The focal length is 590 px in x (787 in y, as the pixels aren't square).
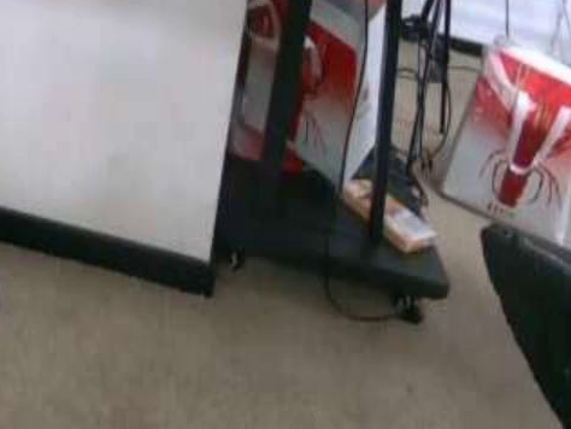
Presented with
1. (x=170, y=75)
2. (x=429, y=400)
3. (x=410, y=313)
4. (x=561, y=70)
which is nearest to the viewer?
(x=170, y=75)

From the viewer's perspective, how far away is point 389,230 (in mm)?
1110

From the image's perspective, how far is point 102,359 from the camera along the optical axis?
791 mm

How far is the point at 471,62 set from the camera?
9.659 feet

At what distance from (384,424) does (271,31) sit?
1.732 ft

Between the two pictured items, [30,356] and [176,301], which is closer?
[30,356]

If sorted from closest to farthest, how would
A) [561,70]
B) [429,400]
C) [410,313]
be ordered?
1. [429,400]
2. [410,313]
3. [561,70]

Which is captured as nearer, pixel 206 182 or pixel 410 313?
pixel 206 182

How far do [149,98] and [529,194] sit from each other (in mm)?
985

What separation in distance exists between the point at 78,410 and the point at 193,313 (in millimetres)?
249

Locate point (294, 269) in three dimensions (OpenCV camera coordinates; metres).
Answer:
(0.013, 0.078, 1.105)

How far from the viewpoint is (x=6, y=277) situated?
854mm

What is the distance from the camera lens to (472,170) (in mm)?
1510

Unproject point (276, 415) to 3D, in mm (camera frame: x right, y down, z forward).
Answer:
(-15, 210, 821)

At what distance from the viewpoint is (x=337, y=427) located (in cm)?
83.8

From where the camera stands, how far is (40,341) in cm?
78.2

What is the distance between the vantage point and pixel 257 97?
3.657 ft

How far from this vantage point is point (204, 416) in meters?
0.78

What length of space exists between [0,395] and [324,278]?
0.60 m

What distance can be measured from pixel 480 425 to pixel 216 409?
1.340ft

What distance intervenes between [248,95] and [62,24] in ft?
1.31

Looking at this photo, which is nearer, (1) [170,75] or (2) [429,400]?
(1) [170,75]

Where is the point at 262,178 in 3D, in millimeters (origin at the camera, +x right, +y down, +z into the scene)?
(-43, -46, 1031)
